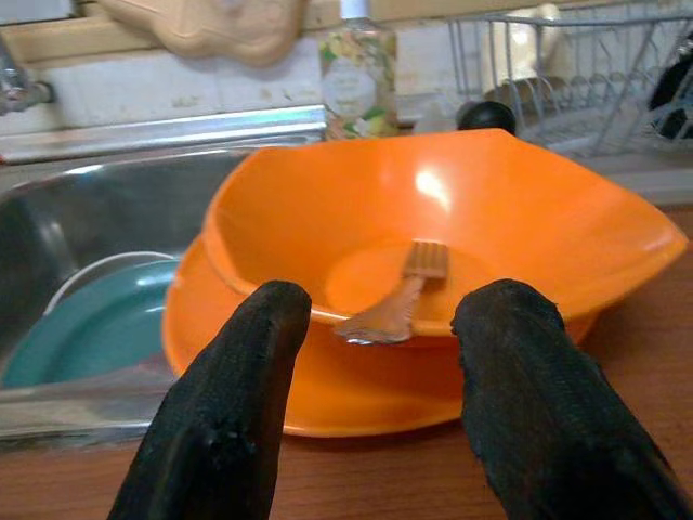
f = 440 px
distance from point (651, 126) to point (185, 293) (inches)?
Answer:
15.0 in
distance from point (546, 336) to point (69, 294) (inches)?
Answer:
18.6 in
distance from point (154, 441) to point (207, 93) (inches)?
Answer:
23.3 in
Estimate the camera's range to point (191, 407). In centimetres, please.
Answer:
6.2 cm
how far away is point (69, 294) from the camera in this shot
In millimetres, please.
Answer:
431 mm
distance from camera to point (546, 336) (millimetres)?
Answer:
74 mm
